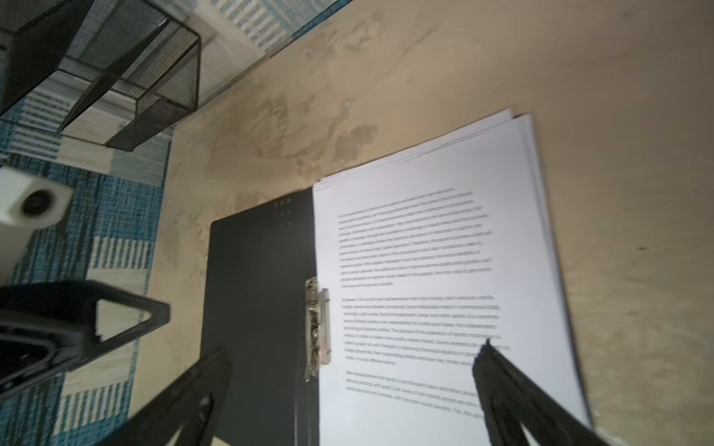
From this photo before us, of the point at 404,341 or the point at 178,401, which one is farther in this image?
the point at 404,341

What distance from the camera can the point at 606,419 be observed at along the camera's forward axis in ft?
0.49

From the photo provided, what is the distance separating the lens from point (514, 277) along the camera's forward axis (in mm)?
183

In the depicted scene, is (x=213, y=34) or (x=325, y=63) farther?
(x=213, y=34)

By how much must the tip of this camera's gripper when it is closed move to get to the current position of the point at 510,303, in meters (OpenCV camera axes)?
(0.115, 0.006, 0.088)

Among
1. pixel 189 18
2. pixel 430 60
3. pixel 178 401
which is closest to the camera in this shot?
pixel 178 401

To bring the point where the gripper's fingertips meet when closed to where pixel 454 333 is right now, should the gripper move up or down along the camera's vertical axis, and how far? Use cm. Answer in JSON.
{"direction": "down", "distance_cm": 3.4}

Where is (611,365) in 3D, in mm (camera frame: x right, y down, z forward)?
(155, 82, 151)

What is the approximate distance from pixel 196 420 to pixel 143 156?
818 millimetres

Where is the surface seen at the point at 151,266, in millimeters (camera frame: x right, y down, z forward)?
(-492, 106, 615)

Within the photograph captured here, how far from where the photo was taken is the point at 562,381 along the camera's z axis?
0.16 m

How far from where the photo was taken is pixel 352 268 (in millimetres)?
268

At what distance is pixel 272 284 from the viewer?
342 mm

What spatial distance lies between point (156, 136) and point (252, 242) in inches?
22.19

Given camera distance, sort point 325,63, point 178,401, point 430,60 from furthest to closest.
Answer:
point 325,63 → point 430,60 → point 178,401

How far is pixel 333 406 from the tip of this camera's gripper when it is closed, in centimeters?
20.9

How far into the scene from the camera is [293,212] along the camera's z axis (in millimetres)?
337

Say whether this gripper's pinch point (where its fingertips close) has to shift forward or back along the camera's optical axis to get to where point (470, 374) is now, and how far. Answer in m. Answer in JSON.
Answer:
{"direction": "forward", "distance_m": 0.096}

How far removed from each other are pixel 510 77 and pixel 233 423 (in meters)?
0.49

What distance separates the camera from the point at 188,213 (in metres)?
0.54

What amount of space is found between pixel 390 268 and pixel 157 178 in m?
0.75

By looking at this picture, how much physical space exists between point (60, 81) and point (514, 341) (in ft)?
2.95

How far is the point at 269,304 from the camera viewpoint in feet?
1.11

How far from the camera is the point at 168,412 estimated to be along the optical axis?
6.5 centimetres

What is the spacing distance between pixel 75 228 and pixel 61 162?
0.14 meters

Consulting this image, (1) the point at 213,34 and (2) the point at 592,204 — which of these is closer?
(2) the point at 592,204

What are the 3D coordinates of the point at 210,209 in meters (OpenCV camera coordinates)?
(-0.271, -0.019, 0.479)
